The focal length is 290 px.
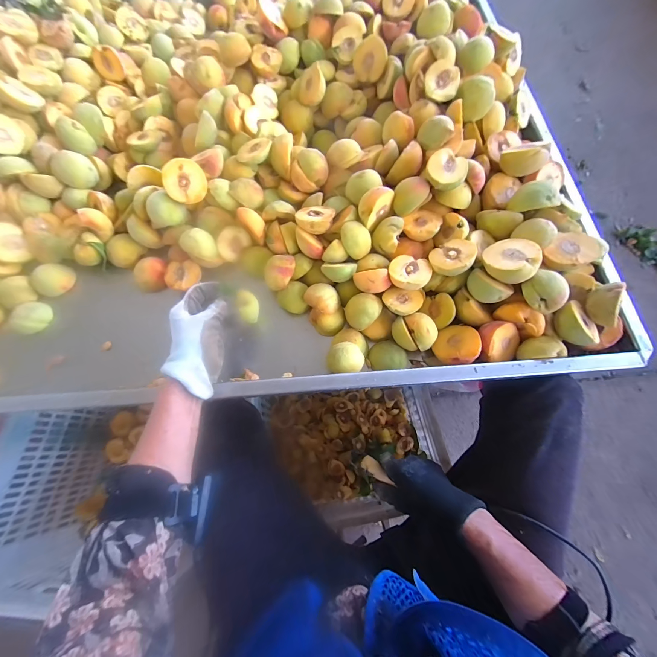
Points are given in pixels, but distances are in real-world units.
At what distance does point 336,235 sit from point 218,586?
56.6cm

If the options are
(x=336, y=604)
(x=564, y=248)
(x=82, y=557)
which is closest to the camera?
(x=82, y=557)

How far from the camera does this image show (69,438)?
2.235ft

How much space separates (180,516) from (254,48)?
2.646ft

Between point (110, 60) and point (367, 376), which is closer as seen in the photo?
point (367, 376)

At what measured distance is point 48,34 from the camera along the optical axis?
0.60m

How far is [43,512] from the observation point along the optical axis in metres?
0.64

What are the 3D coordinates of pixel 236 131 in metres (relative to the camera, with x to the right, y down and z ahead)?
(-0.168, -0.360, 0.536)

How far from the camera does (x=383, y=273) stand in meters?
0.43

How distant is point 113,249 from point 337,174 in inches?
16.04

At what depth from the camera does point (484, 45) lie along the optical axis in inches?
19.46

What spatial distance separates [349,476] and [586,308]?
0.51 metres

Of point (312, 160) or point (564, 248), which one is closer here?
point (564, 248)

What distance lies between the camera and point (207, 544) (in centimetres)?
45.9

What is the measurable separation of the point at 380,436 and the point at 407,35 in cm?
82.1

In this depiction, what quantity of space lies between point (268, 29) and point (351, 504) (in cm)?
96.3

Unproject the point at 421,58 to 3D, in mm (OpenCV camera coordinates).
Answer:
(160, -461, 501)

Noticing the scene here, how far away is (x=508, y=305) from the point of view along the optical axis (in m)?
0.43

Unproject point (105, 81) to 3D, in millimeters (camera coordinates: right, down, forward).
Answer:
(-511, -566, 671)

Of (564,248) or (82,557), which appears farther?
(564,248)

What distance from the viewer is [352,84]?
0.59 metres

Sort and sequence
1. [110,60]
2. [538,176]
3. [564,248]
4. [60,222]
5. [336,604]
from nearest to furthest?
[336,604] < [564,248] < [538,176] < [60,222] < [110,60]

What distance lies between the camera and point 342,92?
0.58 m
